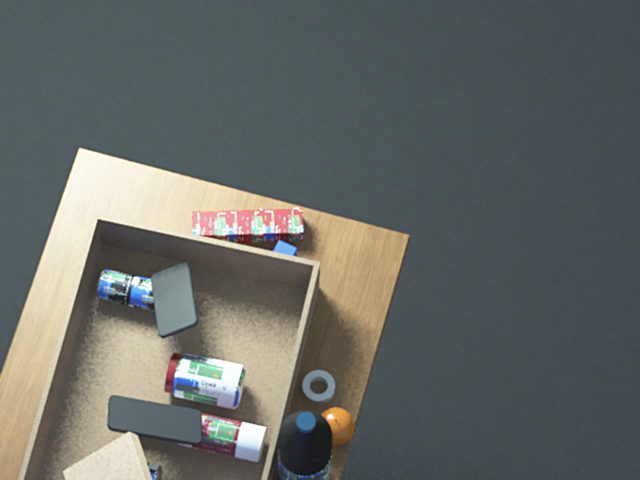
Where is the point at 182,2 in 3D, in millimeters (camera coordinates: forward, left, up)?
(5466, 300, 518)

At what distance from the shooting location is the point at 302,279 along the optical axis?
436.0cm

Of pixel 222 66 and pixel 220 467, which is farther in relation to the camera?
pixel 222 66

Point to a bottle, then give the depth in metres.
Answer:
(304,447), 4.017 metres

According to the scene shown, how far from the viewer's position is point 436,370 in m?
5.155

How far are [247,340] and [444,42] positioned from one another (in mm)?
1300

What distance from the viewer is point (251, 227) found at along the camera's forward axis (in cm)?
439.8

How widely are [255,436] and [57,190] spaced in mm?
1232

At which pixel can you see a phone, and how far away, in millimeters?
(174,300), 4287 millimeters

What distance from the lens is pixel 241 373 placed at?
4.261 m

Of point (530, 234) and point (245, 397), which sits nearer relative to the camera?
point (245, 397)

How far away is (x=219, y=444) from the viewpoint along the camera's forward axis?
4234 millimetres

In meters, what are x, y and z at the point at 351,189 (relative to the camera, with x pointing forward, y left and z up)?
(5.305, -0.067, 0.107)

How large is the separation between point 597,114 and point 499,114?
0.211m

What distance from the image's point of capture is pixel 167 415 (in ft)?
13.833

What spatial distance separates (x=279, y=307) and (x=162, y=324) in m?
0.232

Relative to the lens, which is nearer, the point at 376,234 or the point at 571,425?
the point at 376,234

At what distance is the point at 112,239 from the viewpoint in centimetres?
439.0

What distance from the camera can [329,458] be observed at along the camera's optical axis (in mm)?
4107
